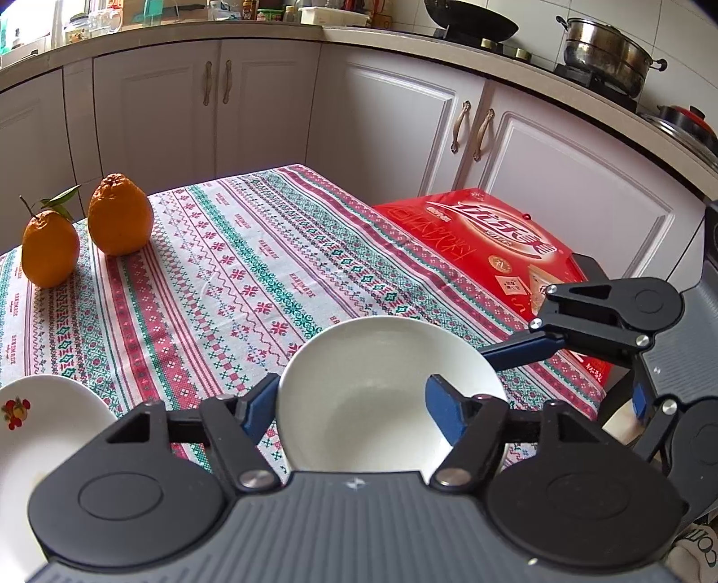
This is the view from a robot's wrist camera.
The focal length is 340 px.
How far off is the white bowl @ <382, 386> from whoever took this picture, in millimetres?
~182 millimetres
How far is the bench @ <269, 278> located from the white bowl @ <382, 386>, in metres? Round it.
~0.19 metres
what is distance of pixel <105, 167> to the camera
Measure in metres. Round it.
~0.70 metres
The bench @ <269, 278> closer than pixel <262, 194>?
yes
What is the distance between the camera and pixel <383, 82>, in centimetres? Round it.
~82 centimetres
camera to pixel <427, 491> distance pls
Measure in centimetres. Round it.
~5 centimetres
